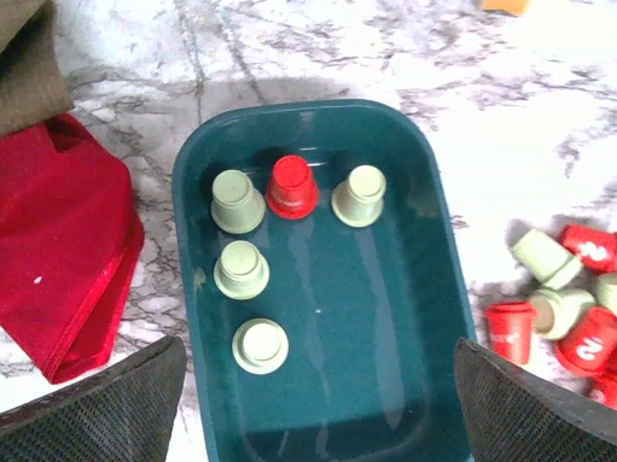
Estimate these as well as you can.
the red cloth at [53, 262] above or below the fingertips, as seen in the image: above
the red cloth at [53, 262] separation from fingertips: 0.23 metres
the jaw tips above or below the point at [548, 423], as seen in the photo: above
